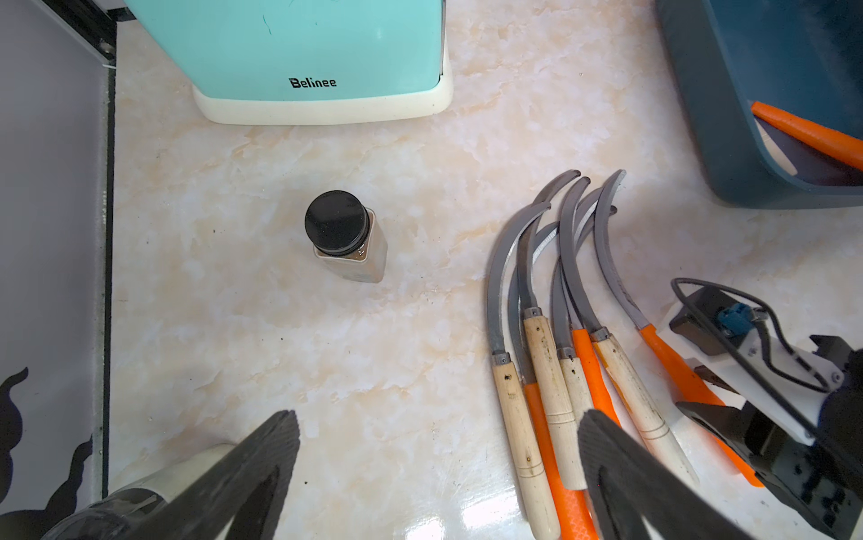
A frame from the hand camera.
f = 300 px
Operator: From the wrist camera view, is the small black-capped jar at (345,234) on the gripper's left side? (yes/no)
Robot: Yes
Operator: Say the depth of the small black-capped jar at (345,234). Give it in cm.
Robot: 20.6 centimeters
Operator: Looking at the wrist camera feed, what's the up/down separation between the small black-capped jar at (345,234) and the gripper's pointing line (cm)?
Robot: Up by 0.9 centimeters
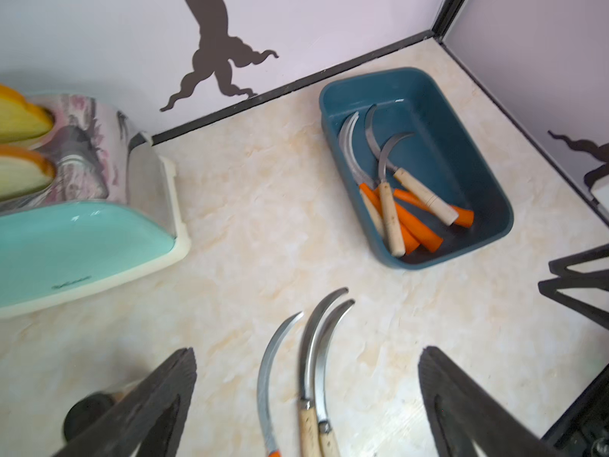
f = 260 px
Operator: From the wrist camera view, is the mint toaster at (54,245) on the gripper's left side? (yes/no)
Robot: Yes
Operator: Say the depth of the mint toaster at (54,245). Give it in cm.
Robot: 24.7 centimeters
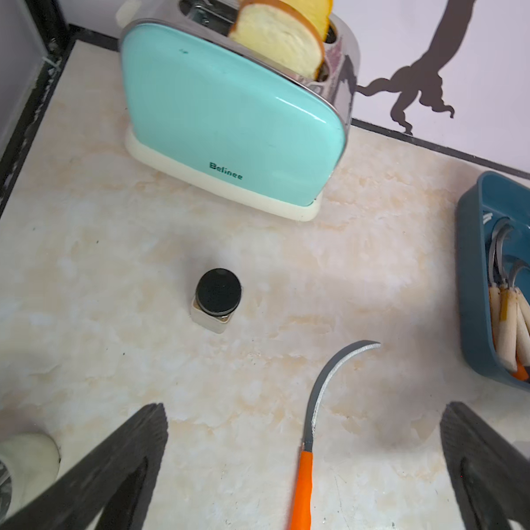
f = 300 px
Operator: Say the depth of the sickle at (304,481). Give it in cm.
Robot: 33.1 centimeters
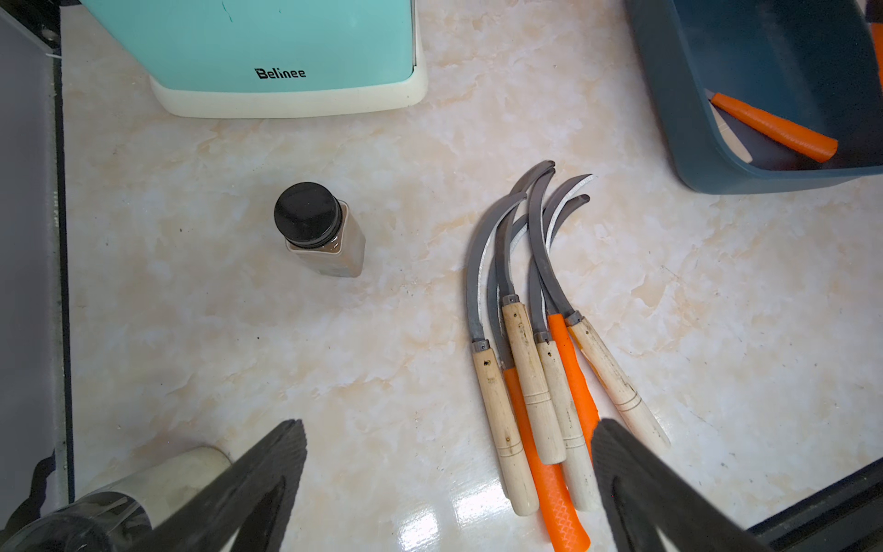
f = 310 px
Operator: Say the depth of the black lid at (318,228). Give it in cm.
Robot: 20.9 centimeters
